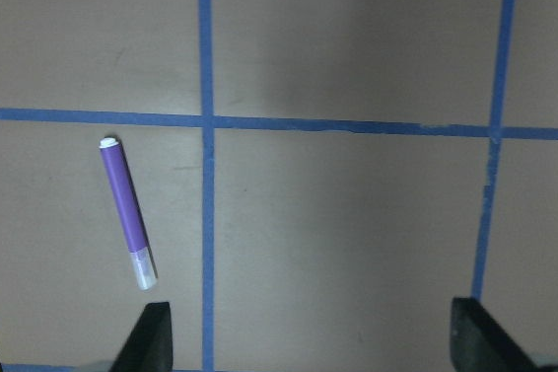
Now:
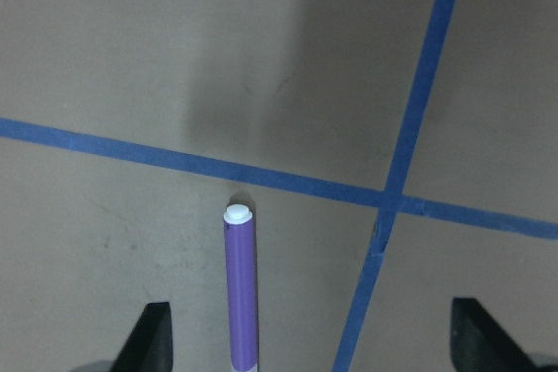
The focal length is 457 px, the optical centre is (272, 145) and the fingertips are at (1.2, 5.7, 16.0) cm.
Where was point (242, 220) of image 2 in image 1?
[109, 145]
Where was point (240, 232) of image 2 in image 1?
[110, 152]
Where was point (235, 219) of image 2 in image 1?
[104, 145]
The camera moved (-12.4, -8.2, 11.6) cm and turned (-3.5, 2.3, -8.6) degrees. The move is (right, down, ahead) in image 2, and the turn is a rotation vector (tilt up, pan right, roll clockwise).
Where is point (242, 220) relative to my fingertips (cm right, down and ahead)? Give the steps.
In image 1: (109, 145)
Lens distortion: small
With the camera's turn undone = (109, 145) rotated by (3.5, -2.3, 8.6) degrees = (91, 91)
Shift in x = 91 - 242 = -151 px
Pixels from centre = 91 - 272 = -181 px
Depth = (focal length * move right - pixels from centre * move ahead) / shift = (457 * (-12.4) - (-181) * 11.6) / (-151) = (-5666.8 - (-2099.6)) / (-151) = -3567.2 / (-151) = 23.6 cm
Right of the camera = (x - centre x) * depth / focal length = (242 - 272) * 23.6 / 457 = -1.5 cm
Down from the camera = (y - centre y) * depth / focal length = (220 - 145) * 23.6 / 457 = 3.9 cm
From the fingertips = (right, down, depth) - fingertips = (-1.5, 3.9, 23.6) - (1.2, 5.7, 16.0) = (-2.7, -1.8, 7.6) cm
Would closing now pinch that exact spot? no
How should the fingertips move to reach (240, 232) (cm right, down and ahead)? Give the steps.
In image 1: (110, 152)
Lens distortion: small
With the camera's turn undone = (110, 152) rotated by (3.5, -2.3, 8.6) degrees = (92, 98)
Shift in x = 92 - 240 = -148 px
Pixels from centre = 92 - 272 = -180 px
Depth = (focal length * move right - pixels from centre * move ahead) / shift = (457 * (-12.4) - (-180) * 11.6) / (-148) = (-5666.8 - (-2088)) / (-148) = -3578.8 / (-148) = 24.2 cm
Right of the camera = (x - centre x) * depth / focal length = (240 - 272) * 24.2 / 457 = -1.7 cm
Down from the camera = (y - centre y) * depth / focal length = (232 - 145) * 24.2 / 457 = 4.6 cm
From the fingertips = (right, down, depth) - fingertips = (-1.7, 4.6, 24.2) - (1.2, 5.7, 16.0) = (-2.9, -1.1, 8.2) cm
Would closing now pinch that exact spot? no
